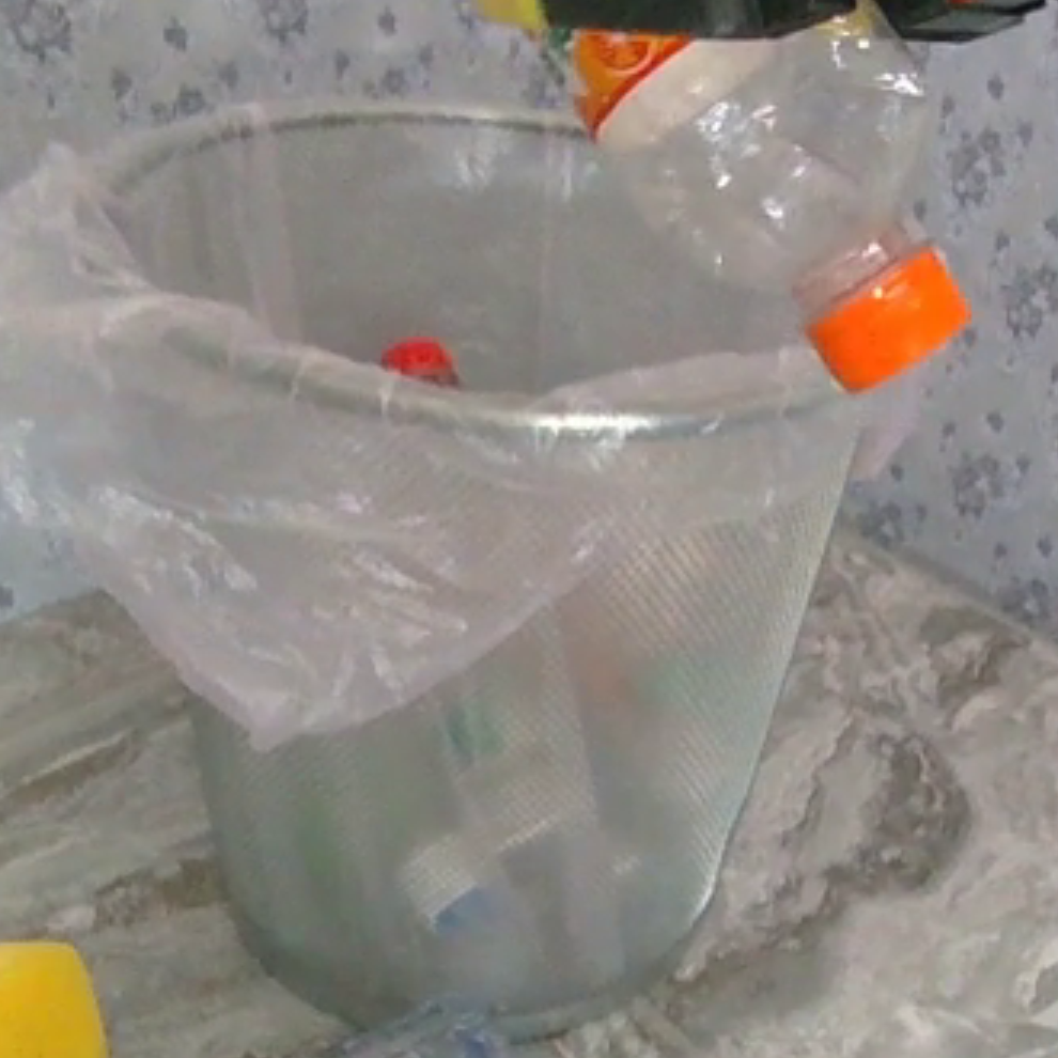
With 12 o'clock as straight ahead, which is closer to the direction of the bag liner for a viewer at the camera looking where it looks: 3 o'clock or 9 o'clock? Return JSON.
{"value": "9 o'clock"}
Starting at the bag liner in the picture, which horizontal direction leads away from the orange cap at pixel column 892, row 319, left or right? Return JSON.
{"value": "left"}
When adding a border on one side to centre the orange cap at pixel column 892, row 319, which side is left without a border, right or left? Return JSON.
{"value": "left"}
